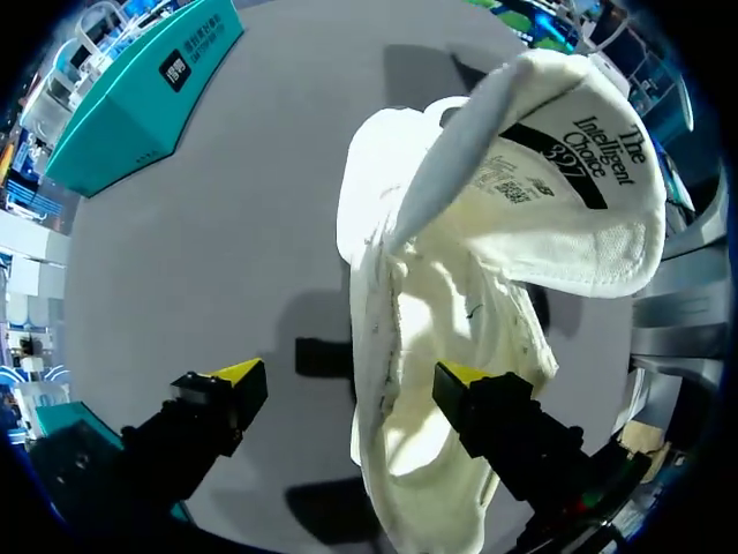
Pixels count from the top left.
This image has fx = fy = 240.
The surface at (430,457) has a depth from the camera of one hundred fifty-four millimetres.
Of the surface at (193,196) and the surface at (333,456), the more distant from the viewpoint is the surface at (193,196).
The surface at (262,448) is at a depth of one hundred sixty-five millimetres.
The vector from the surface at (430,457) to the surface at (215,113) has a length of four hundred thirty-eight millimetres.
